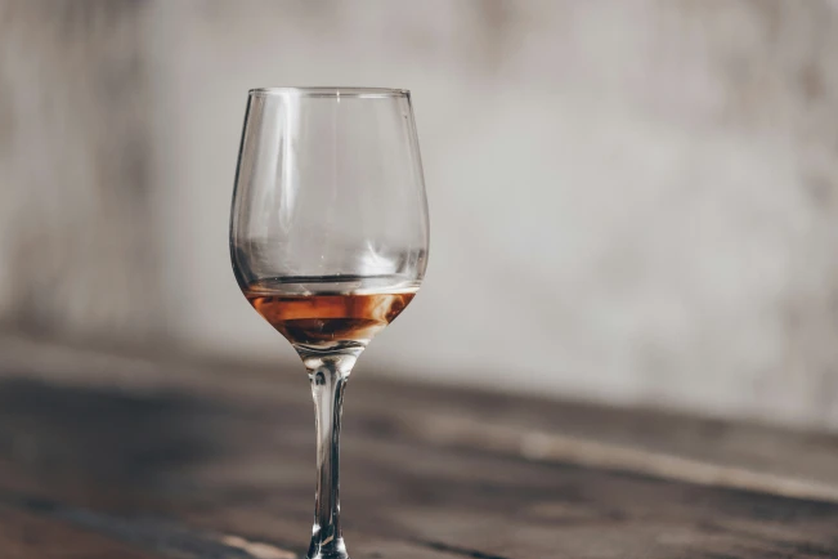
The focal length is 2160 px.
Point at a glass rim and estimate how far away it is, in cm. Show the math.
Location: (332, 92)
Opposite edges: (250, 90), (409, 93)
Size in pixels = √((409 - 250)² + (93 - 90)²) = 159 px
Physical size ≈ 6.0 cm
Distance = focal length × physical size / size in pixels = 2160 × 6.0 / 159 = 81.5 cm
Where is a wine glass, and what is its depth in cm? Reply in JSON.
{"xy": [330, 281], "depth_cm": 80.8}
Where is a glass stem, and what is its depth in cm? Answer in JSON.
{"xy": [328, 461], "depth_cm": 84.5}
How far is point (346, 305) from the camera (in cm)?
81.5
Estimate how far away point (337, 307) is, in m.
0.815
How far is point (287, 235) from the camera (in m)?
0.806
